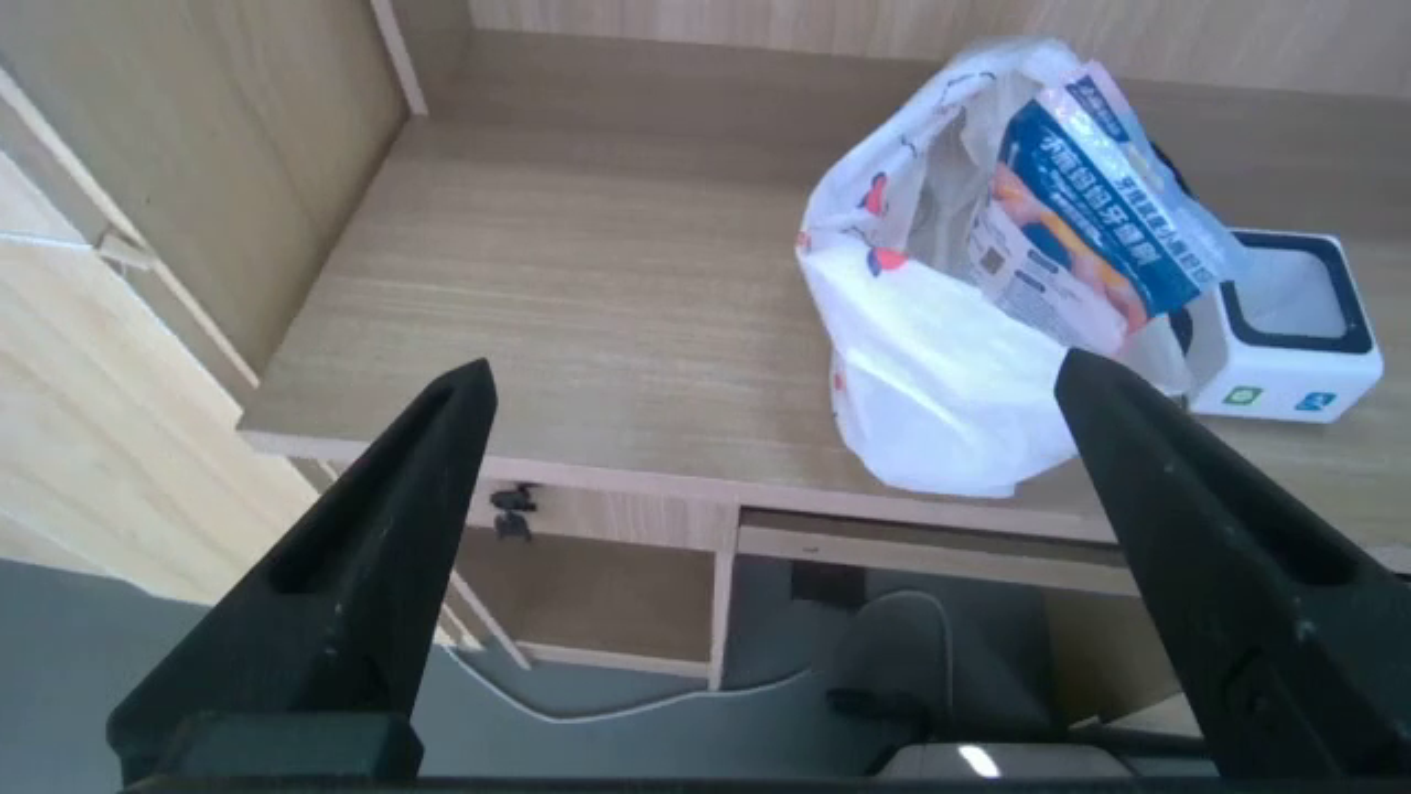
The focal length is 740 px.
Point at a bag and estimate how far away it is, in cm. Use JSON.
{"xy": [1006, 234], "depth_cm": 42.8}
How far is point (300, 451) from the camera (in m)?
0.462
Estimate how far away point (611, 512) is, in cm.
52.7
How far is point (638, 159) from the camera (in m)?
0.606
